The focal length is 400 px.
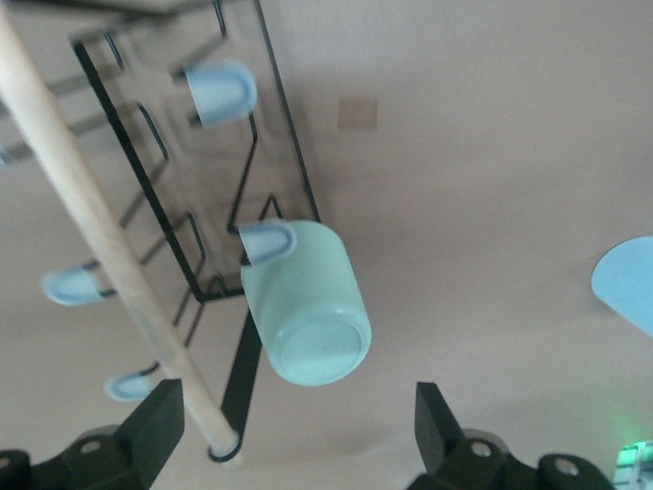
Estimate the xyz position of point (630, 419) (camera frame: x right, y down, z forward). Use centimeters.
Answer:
(36.4, 20.9, 47.3)

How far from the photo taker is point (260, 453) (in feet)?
1.618

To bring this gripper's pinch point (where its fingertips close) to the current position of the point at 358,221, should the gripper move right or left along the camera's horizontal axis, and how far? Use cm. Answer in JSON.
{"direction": "right", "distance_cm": 3.6}

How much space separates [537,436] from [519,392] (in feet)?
0.290

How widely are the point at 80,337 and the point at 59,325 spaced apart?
2.2 cm

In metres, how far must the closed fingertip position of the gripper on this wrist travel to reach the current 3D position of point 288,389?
0.295

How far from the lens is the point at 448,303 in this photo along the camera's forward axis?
15.24 inches

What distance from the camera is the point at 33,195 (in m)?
0.325

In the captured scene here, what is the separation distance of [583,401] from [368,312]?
0.292 m

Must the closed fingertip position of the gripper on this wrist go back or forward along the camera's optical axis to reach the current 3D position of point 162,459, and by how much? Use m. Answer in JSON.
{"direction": "back", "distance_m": 0.032}

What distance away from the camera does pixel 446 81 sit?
0.950ft

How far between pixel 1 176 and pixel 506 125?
405 millimetres

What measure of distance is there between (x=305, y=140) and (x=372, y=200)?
0.075 metres

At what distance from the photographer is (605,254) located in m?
0.362

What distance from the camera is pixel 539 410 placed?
46.4 centimetres

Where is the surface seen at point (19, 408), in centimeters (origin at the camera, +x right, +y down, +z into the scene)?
(-35.2, 18.5, 44.5)

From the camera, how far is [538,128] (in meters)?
0.307

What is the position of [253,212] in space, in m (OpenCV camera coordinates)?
(-0.064, -0.029, 0.336)

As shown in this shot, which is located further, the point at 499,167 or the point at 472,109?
the point at 499,167

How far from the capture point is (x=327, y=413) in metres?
0.460

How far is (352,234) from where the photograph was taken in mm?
349

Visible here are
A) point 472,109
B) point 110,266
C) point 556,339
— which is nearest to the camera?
point 110,266

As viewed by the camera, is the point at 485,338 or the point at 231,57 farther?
the point at 485,338

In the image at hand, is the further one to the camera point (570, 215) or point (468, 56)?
point (570, 215)

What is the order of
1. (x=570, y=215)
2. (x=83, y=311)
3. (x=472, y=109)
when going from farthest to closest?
(x=83, y=311) → (x=570, y=215) → (x=472, y=109)

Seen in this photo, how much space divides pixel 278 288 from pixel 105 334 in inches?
10.41

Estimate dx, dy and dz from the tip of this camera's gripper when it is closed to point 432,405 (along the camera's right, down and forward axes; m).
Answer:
(0.044, -0.008, -0.036)
